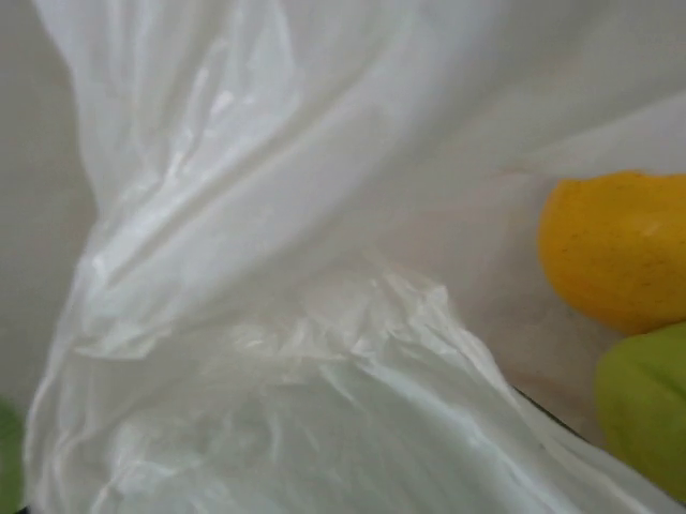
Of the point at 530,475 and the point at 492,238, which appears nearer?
the point at 530,475

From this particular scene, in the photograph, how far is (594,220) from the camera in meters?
0.138

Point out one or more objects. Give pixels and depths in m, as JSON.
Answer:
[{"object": "orange fruit", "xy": [615, 251], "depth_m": 0.134}, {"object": "green fruit", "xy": [650, 412], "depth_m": 0.107}]

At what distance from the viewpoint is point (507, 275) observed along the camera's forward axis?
226 mm

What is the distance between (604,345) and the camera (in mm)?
180

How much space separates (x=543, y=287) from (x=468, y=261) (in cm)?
4.2

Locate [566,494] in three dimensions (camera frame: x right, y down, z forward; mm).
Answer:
(34, 37, 65)

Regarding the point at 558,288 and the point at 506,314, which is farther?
the point at 506,314

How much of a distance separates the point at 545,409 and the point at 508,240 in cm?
8.8

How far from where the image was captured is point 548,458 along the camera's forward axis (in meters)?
0.070

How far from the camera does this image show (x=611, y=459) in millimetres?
61

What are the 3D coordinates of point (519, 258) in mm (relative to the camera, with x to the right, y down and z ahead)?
(92, 1, 224)

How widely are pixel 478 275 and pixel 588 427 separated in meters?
0.091

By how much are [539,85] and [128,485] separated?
226 mm

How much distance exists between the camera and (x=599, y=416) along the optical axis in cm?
12.7

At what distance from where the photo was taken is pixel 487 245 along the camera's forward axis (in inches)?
9.14

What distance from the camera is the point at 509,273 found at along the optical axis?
22.5cm

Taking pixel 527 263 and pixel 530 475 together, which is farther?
pixel 527 263
